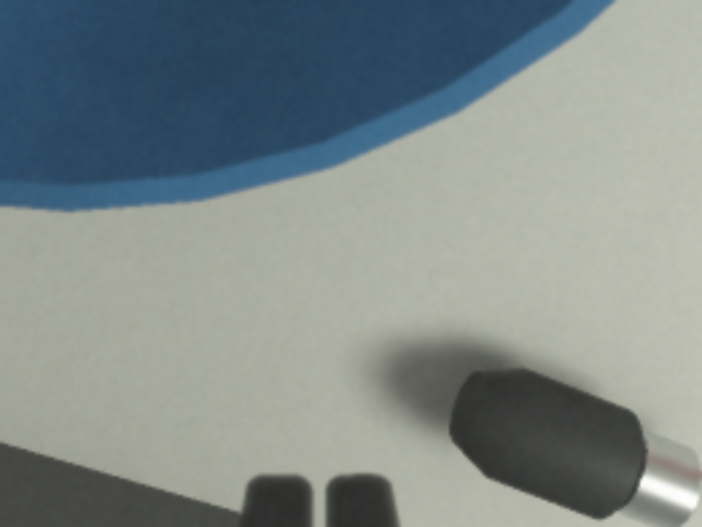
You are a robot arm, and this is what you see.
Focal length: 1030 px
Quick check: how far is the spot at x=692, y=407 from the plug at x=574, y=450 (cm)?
3.0 centimetres
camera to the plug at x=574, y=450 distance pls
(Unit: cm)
16.4 centimetres
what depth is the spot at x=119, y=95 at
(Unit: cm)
11.8 centimetres
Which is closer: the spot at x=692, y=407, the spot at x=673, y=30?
the spot at x=673, y=30
